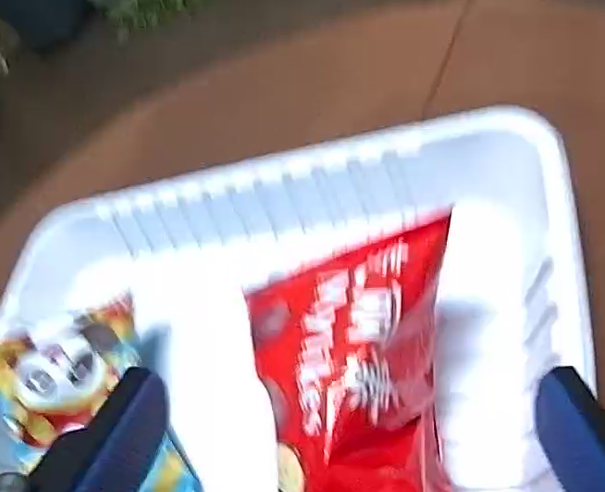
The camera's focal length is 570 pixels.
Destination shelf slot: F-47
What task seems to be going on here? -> A gripper seems to be picking up or placing small packets in a white tray.
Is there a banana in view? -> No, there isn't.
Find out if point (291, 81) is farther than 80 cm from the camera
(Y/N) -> N.
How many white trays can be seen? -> There is one white tray.
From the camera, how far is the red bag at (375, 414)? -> The red bag at (375, 414) appears at a camera distance of 15.2 cm.
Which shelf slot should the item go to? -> Slot F-47
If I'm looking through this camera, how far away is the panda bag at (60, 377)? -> The range from the camera to the panda bag at (60, 377) is 22.0 cm.
